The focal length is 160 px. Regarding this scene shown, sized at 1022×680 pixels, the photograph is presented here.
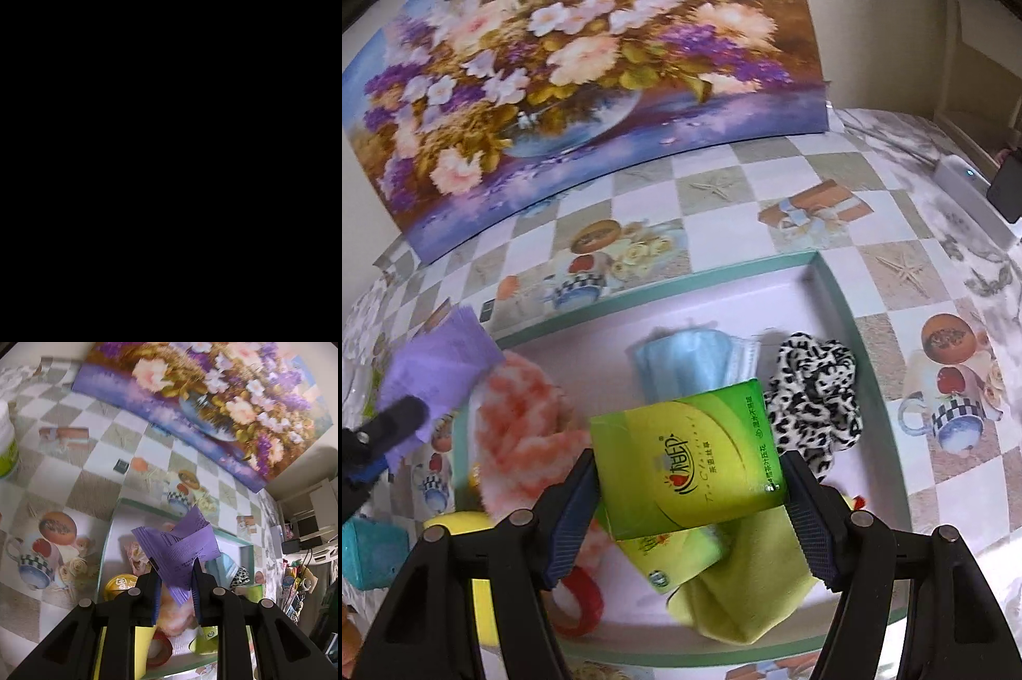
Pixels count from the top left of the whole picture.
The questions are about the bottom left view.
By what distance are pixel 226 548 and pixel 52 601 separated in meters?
0.311

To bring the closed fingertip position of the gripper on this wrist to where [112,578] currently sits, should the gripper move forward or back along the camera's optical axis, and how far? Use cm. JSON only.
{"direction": "forward", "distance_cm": 3.1}

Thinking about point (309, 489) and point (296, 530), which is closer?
point (309, 489)

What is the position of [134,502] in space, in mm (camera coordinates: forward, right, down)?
(200, -44, -11)

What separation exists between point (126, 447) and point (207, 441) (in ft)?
0.638

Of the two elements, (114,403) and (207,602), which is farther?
(114,403)

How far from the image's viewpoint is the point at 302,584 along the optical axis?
18.45 inches

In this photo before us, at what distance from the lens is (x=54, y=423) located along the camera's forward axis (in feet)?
0.628

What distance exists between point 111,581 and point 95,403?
33.0cm

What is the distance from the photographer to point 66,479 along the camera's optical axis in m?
0.185

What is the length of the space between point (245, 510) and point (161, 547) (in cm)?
35.8

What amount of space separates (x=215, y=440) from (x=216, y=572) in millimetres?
290

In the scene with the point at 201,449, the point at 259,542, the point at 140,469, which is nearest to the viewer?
the point at 140,469

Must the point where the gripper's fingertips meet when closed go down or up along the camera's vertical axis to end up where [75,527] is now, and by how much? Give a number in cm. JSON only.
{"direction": "up", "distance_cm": 2.4}

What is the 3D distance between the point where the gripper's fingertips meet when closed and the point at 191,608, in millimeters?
66

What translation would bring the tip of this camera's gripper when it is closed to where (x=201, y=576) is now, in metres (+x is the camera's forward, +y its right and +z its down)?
(-0.038, 0.016, -0.003)

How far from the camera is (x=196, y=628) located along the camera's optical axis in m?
0.204

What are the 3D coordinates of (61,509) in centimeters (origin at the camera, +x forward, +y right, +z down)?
(16.9, -13.7, -0.4)

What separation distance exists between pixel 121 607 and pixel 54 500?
6.87 inches

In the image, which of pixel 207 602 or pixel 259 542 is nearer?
pixel 207 602

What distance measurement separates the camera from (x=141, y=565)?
17.9cm

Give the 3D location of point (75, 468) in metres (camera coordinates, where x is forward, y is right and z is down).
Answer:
(0.196, -0.134, -0.063)

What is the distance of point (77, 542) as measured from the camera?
169 mm

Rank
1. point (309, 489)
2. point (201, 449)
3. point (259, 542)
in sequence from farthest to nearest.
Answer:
point (309, 489) > point (259, 542) > point (201, 449)

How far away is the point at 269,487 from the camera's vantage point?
0.557 metres

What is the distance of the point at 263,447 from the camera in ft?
1.125

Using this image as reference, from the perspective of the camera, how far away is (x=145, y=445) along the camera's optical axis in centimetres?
27.8
